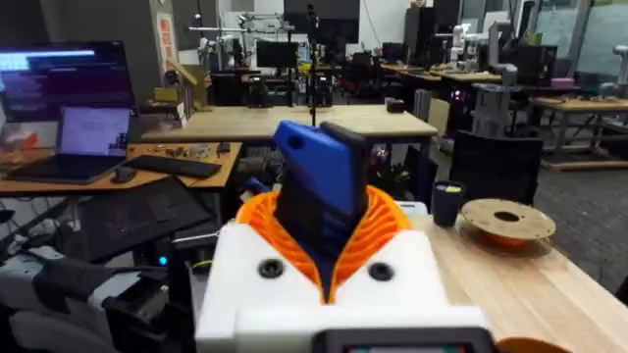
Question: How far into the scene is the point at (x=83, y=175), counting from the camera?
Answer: 1.190 metres

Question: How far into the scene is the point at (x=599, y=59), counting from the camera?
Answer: 4.372 metres

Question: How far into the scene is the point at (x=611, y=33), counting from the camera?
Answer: 4.230 metres

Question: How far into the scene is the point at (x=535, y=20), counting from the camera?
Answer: 4.976 metres

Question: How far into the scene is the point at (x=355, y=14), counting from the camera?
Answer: 4.924 metres

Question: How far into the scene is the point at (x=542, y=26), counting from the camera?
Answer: 5.004 metres

